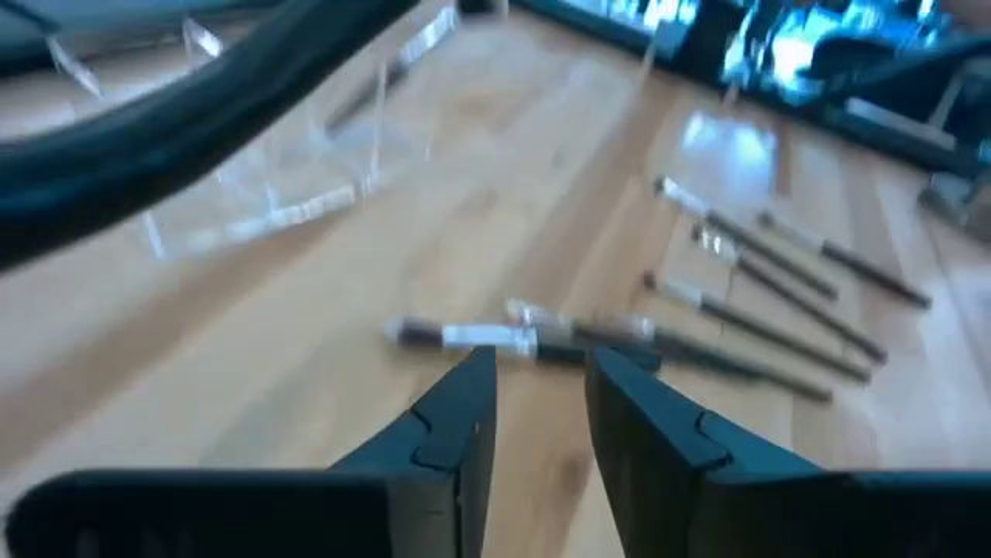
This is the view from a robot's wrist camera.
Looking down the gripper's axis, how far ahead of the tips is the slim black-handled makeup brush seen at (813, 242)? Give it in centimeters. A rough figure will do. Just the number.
29

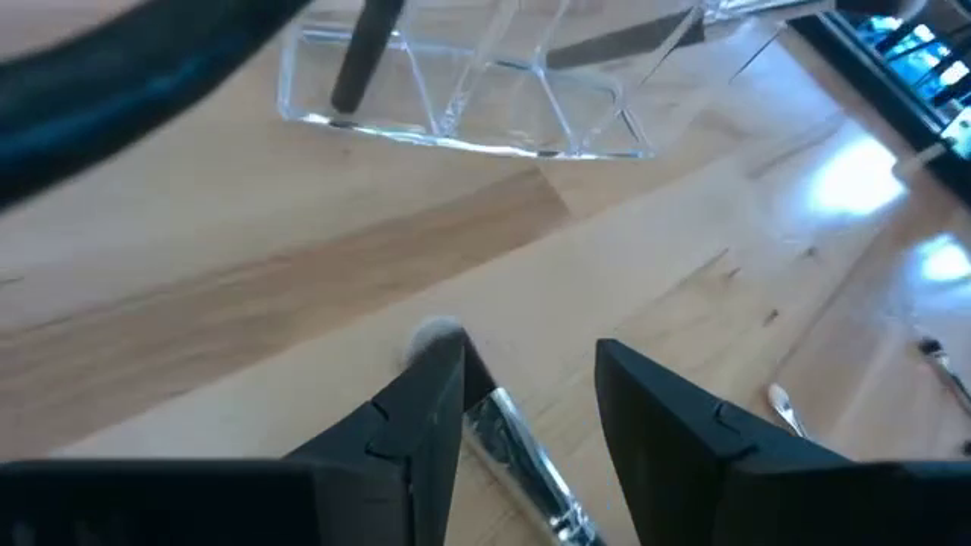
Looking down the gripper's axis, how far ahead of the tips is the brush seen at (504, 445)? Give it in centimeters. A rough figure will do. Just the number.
2

